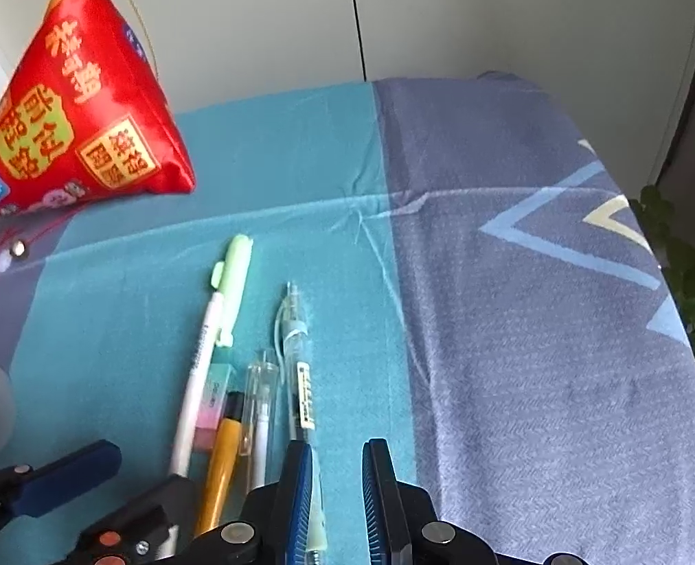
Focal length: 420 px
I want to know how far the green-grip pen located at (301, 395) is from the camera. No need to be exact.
17 cm.
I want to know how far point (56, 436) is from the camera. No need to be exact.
18 cm.
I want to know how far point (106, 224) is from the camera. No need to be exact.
28 cm.
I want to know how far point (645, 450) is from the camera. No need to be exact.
14 cm.
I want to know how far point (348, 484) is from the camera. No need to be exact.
15 cm.
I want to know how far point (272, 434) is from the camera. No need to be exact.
17 cm.
